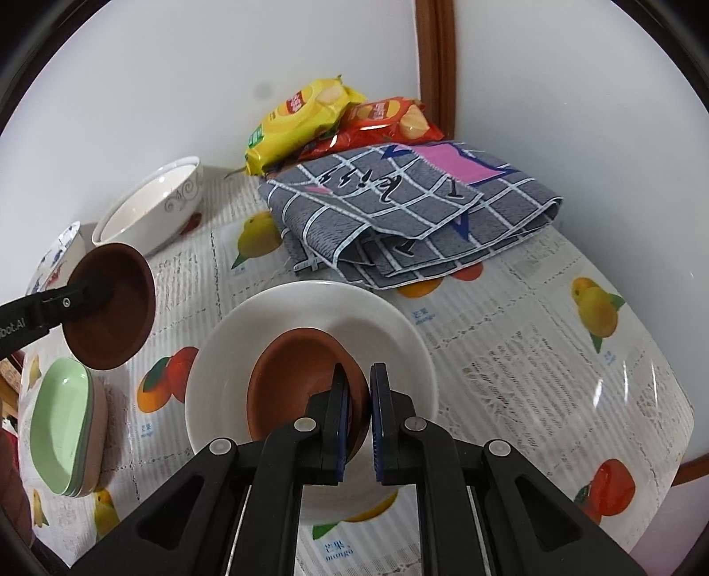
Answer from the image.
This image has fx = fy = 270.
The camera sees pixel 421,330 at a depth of nineteen centimetres.
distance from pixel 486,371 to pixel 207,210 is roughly thirty-eight centimetres
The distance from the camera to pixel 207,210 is thirty-three centimetres.
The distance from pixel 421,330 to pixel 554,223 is thirty-six centimetres.
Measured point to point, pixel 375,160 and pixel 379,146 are three centimetres apart.
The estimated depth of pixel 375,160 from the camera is twenty-six centimetres.
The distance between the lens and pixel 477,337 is eighteen centimetres.
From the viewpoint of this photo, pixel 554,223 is thirty-six centimetres away.
